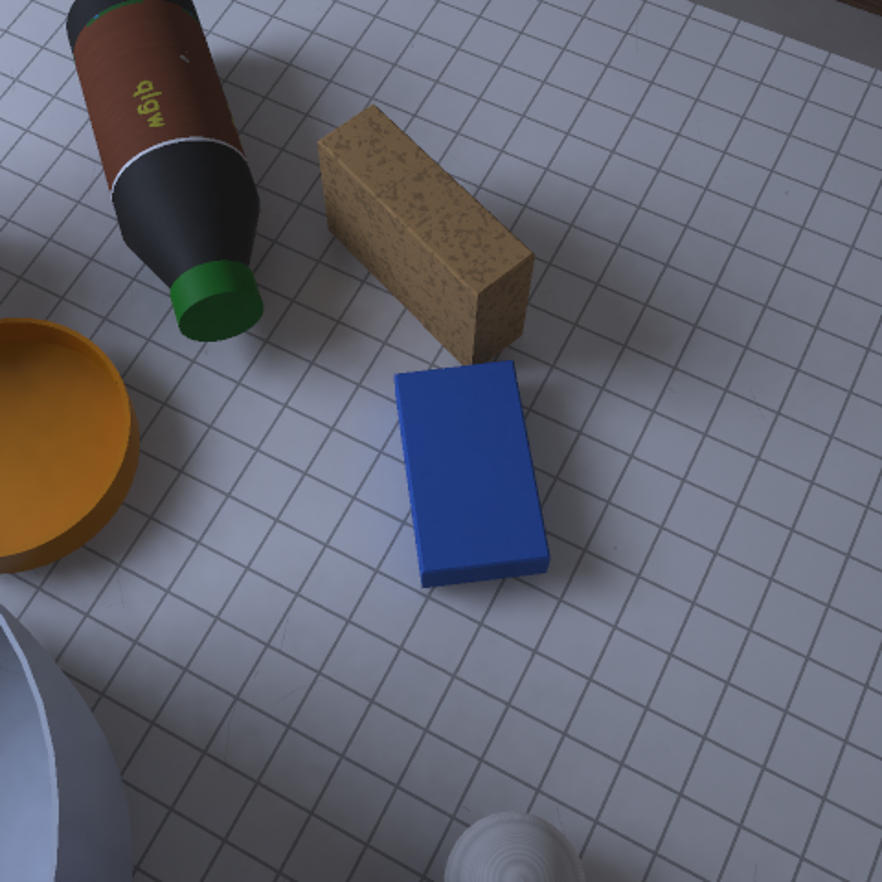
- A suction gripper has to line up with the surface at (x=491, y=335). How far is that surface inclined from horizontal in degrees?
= 90
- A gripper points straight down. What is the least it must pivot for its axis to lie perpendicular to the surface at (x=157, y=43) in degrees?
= 15
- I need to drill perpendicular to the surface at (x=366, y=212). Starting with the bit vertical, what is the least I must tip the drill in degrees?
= 90
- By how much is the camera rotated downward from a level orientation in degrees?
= 66
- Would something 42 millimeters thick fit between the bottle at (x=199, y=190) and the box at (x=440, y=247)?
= No.
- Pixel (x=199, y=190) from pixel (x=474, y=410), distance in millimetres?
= 120
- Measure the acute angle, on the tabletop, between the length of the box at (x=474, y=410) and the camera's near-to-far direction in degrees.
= 10
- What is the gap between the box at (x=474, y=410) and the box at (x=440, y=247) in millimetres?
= 4
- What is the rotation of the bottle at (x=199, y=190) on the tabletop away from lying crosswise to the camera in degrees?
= 71
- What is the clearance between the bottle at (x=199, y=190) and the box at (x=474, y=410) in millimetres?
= 51
